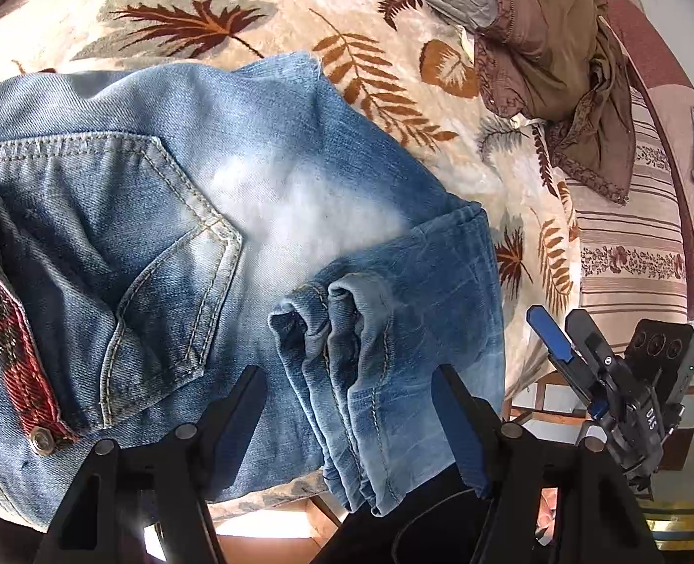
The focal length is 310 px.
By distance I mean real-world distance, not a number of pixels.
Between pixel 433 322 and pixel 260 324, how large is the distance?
0.101 m

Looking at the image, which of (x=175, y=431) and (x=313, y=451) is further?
(x=313, y=451)

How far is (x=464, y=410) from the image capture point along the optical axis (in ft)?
0.279

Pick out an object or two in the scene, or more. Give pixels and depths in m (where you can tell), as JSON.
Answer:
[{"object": "brown jacket", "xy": [552, 65], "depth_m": 0.279}, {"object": "leg cuffs", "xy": [334, 322], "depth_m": 0.143}, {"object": "back pocket", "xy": [166, 263], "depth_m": 0.105}, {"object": "jeans", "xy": [225, 243], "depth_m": 0.124}, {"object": "blanket", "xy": [245, 20]}]

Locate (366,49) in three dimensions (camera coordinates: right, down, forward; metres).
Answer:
(0.019, -0.226, 0.233)

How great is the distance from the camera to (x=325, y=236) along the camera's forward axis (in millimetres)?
161

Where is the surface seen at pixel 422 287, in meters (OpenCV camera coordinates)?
(0.045, 0.003, 0.178)

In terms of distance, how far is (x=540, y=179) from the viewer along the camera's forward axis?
16.85 inches

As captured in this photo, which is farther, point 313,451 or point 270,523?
point 270,523

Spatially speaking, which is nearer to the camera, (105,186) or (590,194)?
(105,186)

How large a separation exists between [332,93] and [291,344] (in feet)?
0.444

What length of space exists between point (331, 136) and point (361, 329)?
105 mm

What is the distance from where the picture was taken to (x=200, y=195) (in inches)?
4.62

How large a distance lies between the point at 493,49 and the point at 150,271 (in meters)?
0.499

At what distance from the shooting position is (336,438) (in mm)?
148

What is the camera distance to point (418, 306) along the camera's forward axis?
17.4cm

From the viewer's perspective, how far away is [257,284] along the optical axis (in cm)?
14.0

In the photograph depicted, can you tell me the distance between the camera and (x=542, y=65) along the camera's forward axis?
0.289 metres
